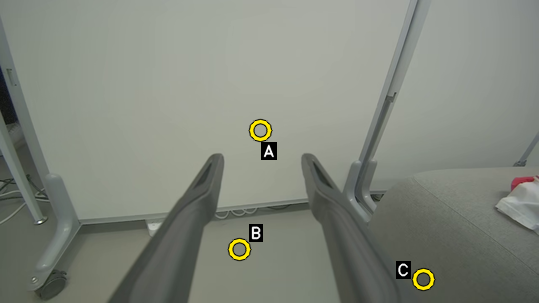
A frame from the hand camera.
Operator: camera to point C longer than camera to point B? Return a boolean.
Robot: False
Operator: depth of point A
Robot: Approx. 0.618 meters
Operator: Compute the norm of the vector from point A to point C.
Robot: Approx. 0.533 meters
